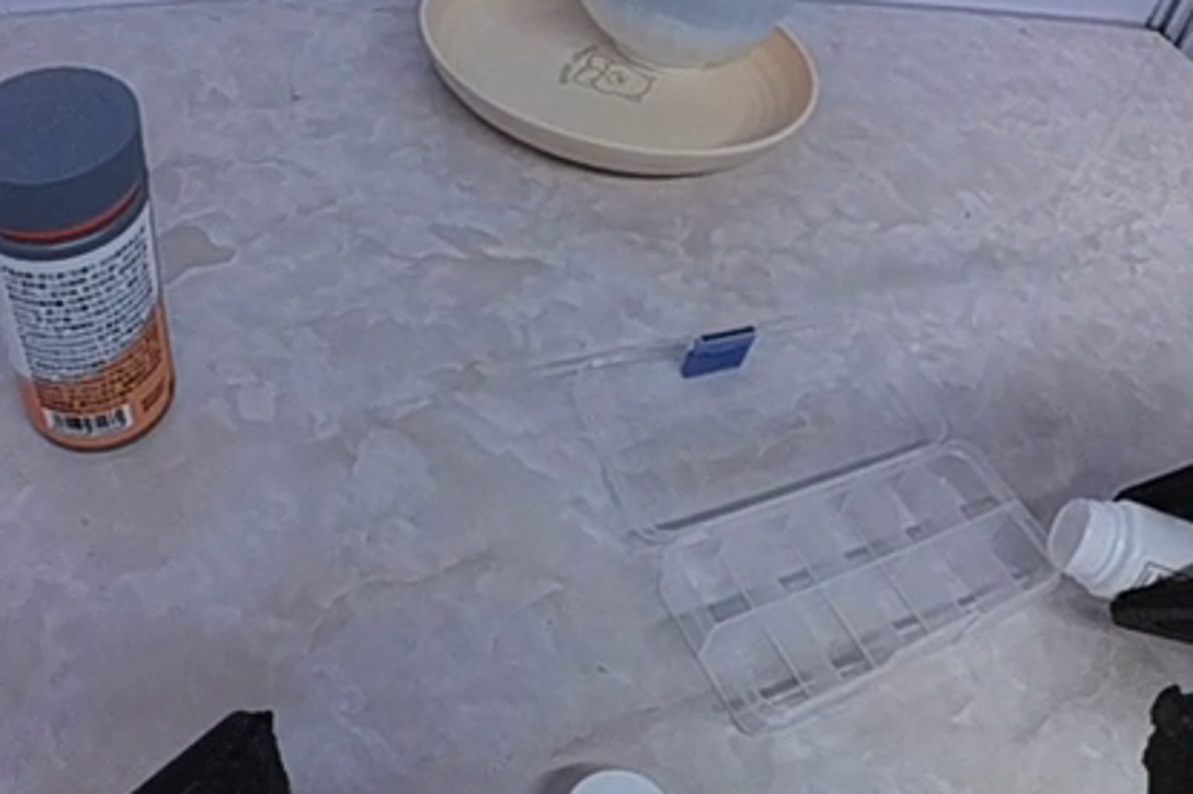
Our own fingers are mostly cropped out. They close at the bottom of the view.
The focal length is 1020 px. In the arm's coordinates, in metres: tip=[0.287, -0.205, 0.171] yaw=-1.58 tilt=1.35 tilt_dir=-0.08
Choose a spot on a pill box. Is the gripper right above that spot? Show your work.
Pill box: at (853, 557)
Spot straight below the gripper: below the picture
Offset right in the picture ≈ 0.095 m
Offset up in the picture ≈ 0.149 m
Picture right, in the arm's axes = (cos(yaw), sin(yaw)) = (cos(-1.58), sin(-1.58)) = (-0.009, -1.000)
Picture up, in the arm's axes = (-sin(yaw), cos(yaw)) = (1.000, -0.009)
Move = offset right * picture right + offset up * picture up = 0.095 * (-0.009, -1.000) + 0.149 * (1.000, -0.009) = (0.148, -0.096) m
Target = tip + move = (0.287, -0.205) + (0.148, -0.096) = (0.435, -0.301) m
Distance to move = sqrt(0.148^2 + (-0.096)^2) = 0.176 m
Lined up (within 0.02 m)? 0.176 >= 0.02, so no
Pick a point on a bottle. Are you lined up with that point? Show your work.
Bottle: at (1114, 540)
Spot straight below the gripper: below the picture
Offset right in the picture ≈ 0.166 m
Offset up in the picture ≈ 0.133 m
Picture right, in the arm's axes = (cos(yaw), sin(yaw)) = (cos(-1.58), sin(-1.58)) = (-0.009, -1.000)
Picture up, in the arm's axes = (-sin(yaw), cos(yaw)) = (1.000, -0.009)
Move = offset right * picture right + offset up * picture up = 0.166 * (-0.009, -1.000) + 0.133 * (1.000, -0.009) = (0.132, -0.167) m
Target = tip + move = (0.287, -0.205) + (0.132, -0.167) = (0.419, -0.372) m
Distance to move = sqrt(0.132^2 + (-0.167)^2) = 0.213 m
Lined up (within 0.02 m)? 0.213 >= 0.02, so no
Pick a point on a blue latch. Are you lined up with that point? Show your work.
Blue latch: at (715, 351)
Spot straight below the gripper: below the picture
Offset right in the picture ≈ 0.046 m
Offset up in the picture ≈ 0.226 m
Picture right, in the arm's axes = (cos(yaw), sin(yaw)) = (cos(-1.58), sin(-1.58)) = (-0.009, -1.000)
Picture up, in the arm's axes = (-sin(yaw), cos(yaw)) = (1.000, -0.009)
Move = offset right * picture right + offset up * picture up = 0.046 * (-0.009, -1.000) + 0.226 * (1.000, -0.009) = (0.226, -0.048) m
Target = tip + move = (0.287, -0.205) + (0.226, -0.048) = (0.513, -0.253) m
Distance to move = sqrt(0.226^2 + (-0.048)^2) = 0.231 m
Lined up (within 0.02 m)? 0.231 >= 0.02, so no
